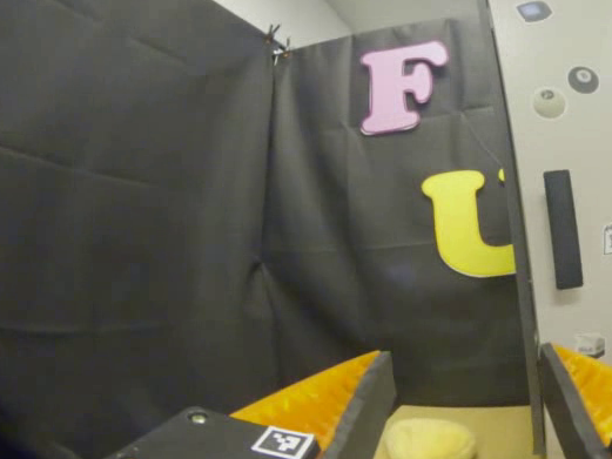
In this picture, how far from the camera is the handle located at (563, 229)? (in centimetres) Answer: ~8.8 cm
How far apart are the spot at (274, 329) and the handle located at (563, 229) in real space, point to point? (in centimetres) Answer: ~18.9 cm
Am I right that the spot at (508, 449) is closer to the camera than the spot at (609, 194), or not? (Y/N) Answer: N
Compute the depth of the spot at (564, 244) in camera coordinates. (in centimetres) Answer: ~8.8 cm
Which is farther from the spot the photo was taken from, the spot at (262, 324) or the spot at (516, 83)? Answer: the spot at (262, 324)
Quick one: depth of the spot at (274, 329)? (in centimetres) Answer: ~23.6 cm
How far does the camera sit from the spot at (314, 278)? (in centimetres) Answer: ~22.9 cm
